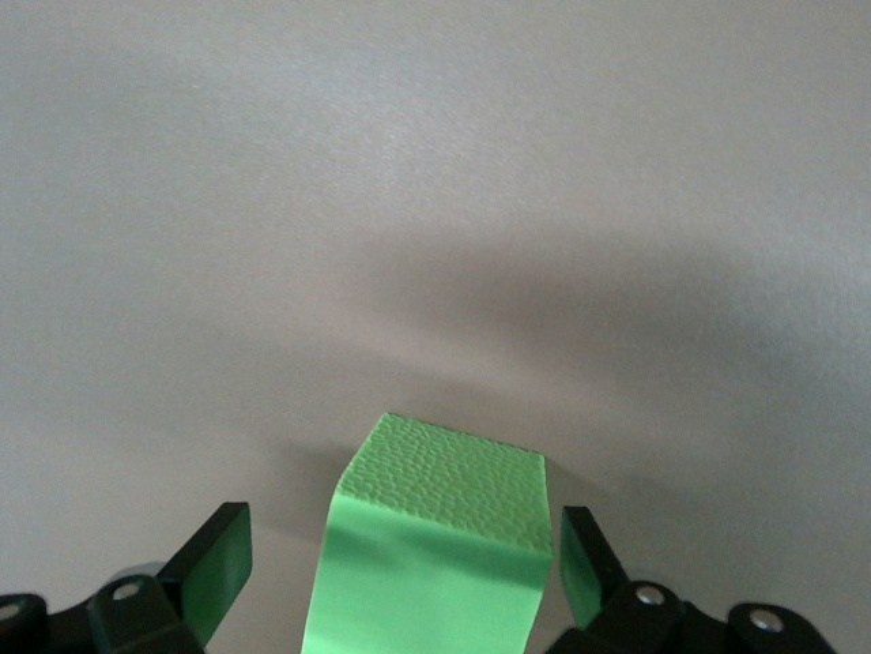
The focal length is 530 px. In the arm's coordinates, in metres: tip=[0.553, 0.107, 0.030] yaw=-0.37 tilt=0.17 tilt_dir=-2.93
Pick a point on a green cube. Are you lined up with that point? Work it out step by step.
Green cube: pixel (432, 545)
Going straight down, the gripper lands at: (406, 532)
Offset right in the picture ≈ 0.014 m
Offset up in the picture ≈ 0.019 m, after correcting for the viewing angle (in raw pixels, the point is below the landing spot)
Picture right, in the arm's axes = (cos(yaw), sin(yaw)) = (cos(-0.37), sin(-0.37)) = (0.932, -0.362)
Picture up, in the arm's axes = (-sin(yaw), cos(yaw)) = (0.362, 0.932)
Move = offset right * picture right + offset up * picture up = 0.014 * (0.932, -0.362) + 0.019 * (0.362, 0.932) = (0.020, 0.013) m
New position = tip + move = (0.553, 0.107) + (0.020, 0.013) = (0.573, 0.120) m
Distance to move = sqrt(0.020^2 + 0.013^2) = 0.024 m
Lined up (within 0.02 m)? 0.024 >= 0.02, so no
